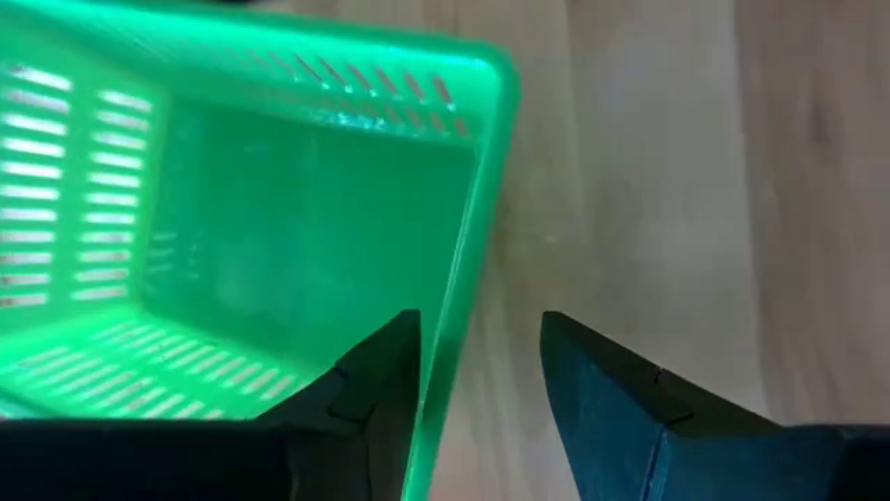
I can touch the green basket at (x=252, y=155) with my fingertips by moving 81 mm to the left, 34 mm up and 68 mm forward.
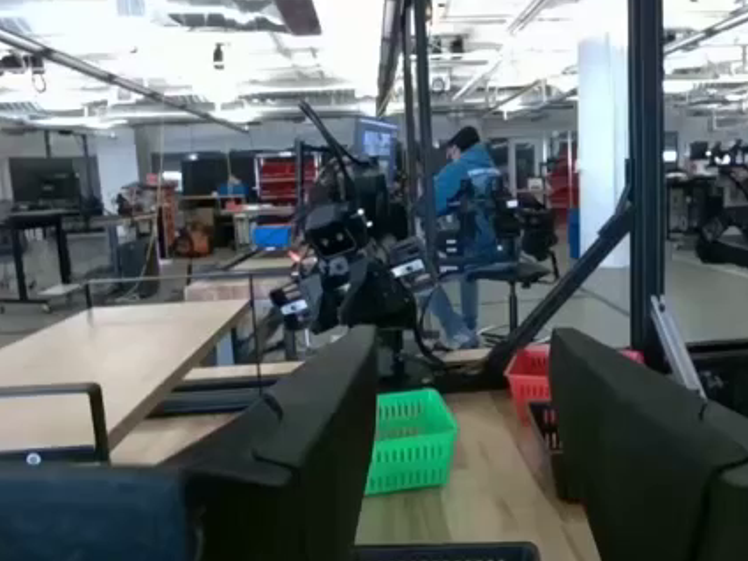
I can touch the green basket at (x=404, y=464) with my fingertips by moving 27 mm to the left, 300 mm down and 325 mm forward.
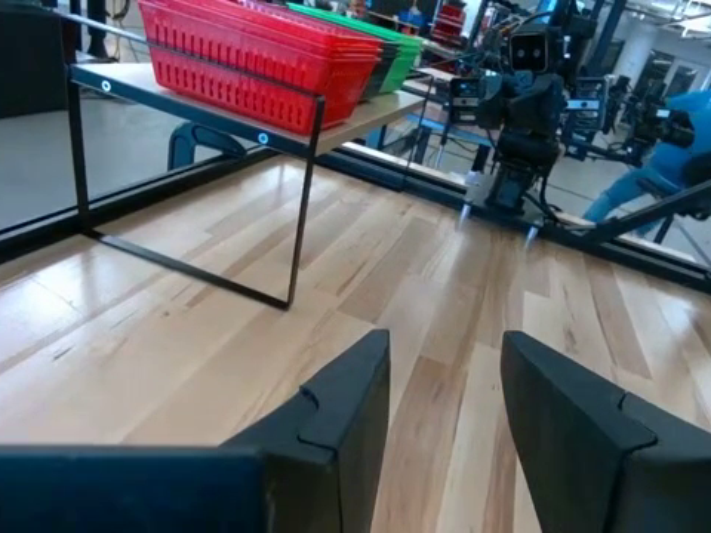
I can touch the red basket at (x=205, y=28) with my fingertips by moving 149 mm to the left, 99 mm up and 258 mm forward.
